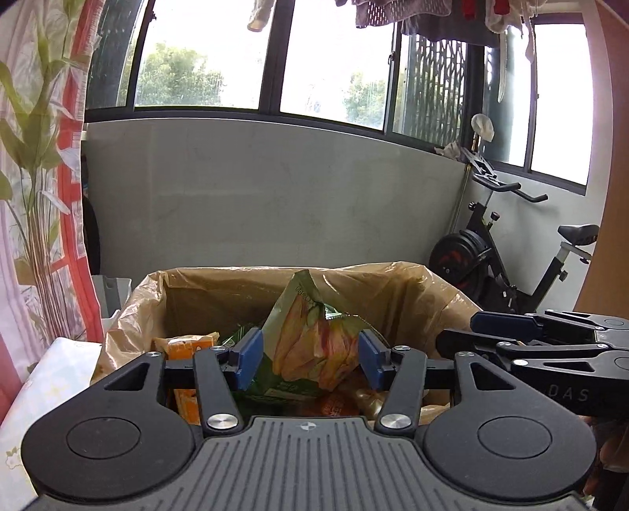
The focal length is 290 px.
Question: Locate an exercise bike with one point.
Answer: (460, 257)

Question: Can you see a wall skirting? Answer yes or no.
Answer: No.

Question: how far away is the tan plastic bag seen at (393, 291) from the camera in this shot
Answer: Estimated at 0.33 m.

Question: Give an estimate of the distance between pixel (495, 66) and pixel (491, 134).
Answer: Somewhere around 0.65 m.

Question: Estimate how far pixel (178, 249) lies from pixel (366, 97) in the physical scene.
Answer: Roughly 1.34 m in a straight line.

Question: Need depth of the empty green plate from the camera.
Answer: I'd need a view that shows the empty green plate, and this one doesn't.

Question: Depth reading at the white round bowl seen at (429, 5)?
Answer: I'd need a view that shows the white round bowl, and this one doesn't.

